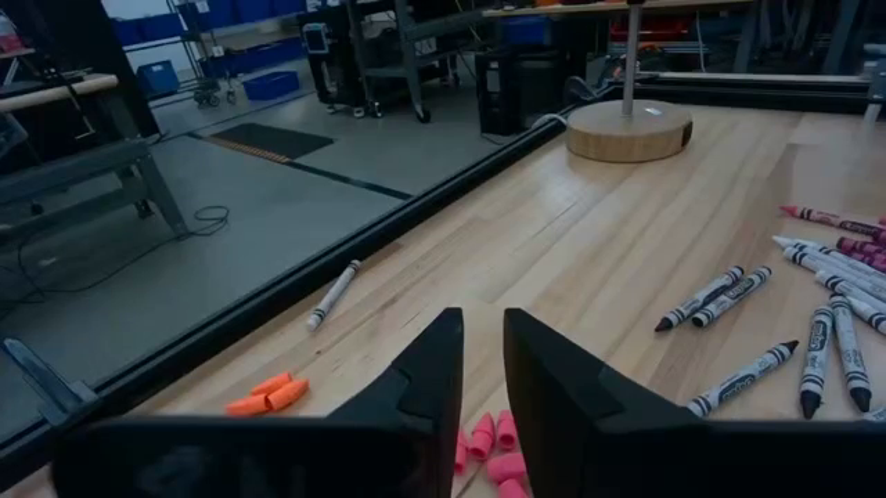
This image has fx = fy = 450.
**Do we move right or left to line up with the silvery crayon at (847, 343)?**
Going by the photo, right.

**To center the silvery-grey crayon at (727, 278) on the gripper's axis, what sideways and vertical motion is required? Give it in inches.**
You'd move 7.1 in to the right and 2.5 in down.

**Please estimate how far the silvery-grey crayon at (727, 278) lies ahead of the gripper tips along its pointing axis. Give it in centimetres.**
18.3 cm more.

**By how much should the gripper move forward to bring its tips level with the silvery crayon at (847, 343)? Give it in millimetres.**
The silvery crayon at (847, 343): 118 mm.

